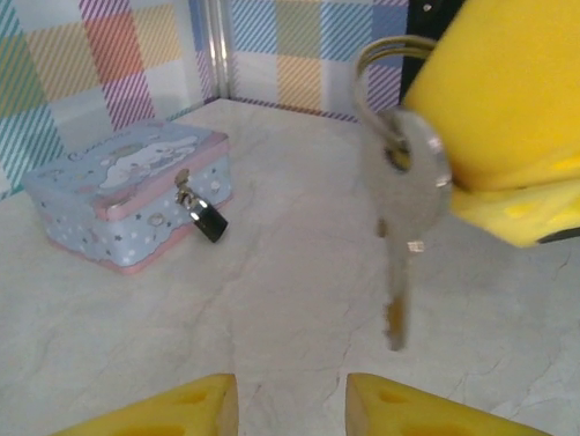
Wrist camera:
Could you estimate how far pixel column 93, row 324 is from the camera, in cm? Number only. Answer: 36.1
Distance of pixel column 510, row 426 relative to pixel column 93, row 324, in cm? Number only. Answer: 35.4
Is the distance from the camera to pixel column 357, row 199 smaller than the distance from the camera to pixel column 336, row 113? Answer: Yes
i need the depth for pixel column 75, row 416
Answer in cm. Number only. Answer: 29.0
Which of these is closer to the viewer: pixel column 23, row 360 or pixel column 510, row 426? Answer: pixel column 510, row 426
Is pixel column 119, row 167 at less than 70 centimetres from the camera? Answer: Yes
